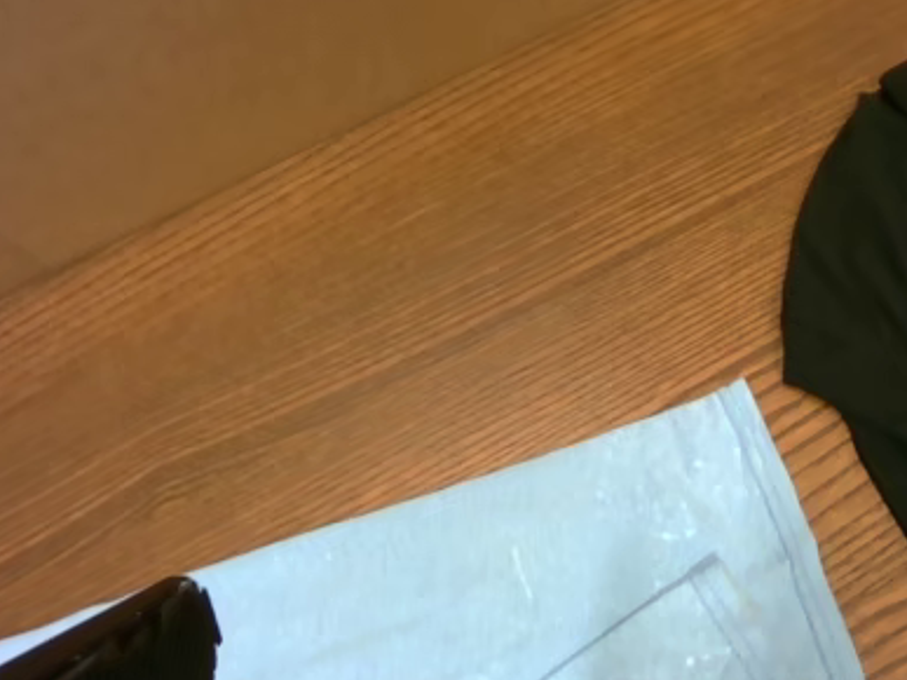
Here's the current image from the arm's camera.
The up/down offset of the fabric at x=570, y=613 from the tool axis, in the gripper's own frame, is 17.7 centimeters down.
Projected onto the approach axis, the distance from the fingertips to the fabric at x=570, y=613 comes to 18.4 centimeters.
